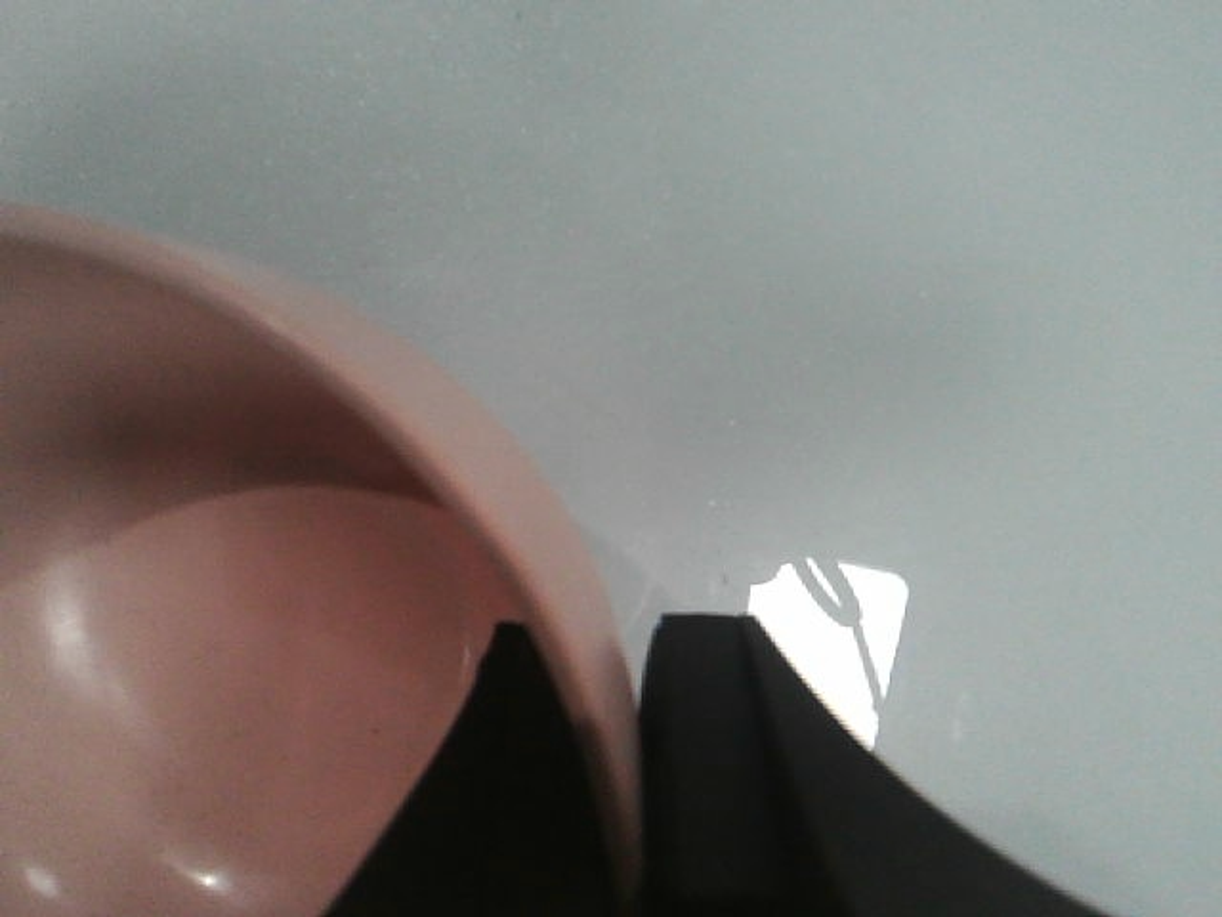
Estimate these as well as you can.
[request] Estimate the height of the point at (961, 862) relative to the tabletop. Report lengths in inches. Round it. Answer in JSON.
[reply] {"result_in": 4}
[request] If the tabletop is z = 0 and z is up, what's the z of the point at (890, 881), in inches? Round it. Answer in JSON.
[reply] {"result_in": 4}
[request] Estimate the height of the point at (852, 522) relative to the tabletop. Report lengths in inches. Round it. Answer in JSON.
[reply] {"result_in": 0}
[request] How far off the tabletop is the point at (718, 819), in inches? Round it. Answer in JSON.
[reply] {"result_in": 4}
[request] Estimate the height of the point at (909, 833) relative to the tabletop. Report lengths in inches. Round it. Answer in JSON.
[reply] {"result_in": 4}
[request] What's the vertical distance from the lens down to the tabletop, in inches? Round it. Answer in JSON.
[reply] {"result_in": 7}
